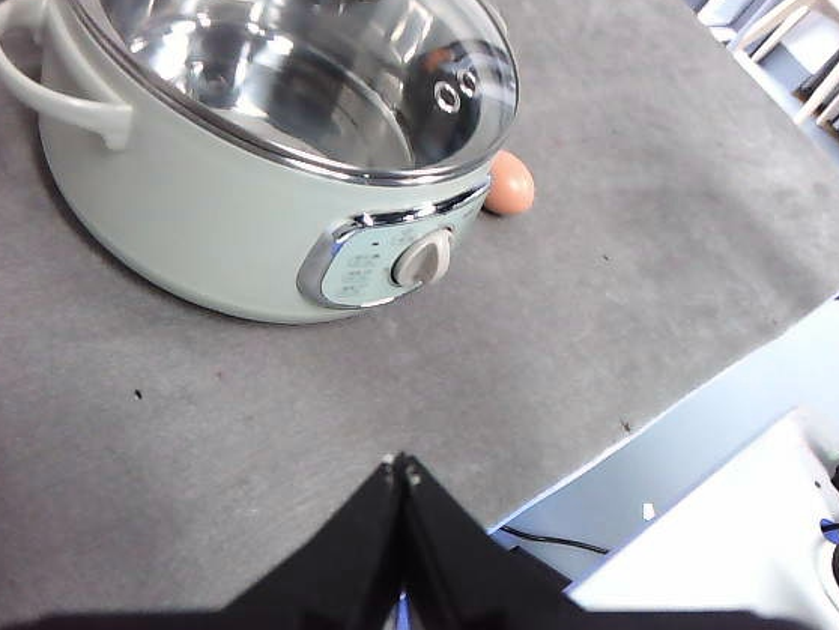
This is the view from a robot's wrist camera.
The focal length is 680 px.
<question>Which direction, as seen by the camera, would carry the egg seen at x=511, y=194 away from the lid rather than toward it: right or left?</question>
<answer>right</answer>
<question>If the camera photo were rotated 180 degrees, which side of the lid would the egg seen at x=511, y=194 appear on: left or right?</question>
<answer>left</answer>
<question>Rotate this image 180 degrees: would the egg seen at x=511, y=194 then appear lower than the lid?</question>
<answer>no</answer>
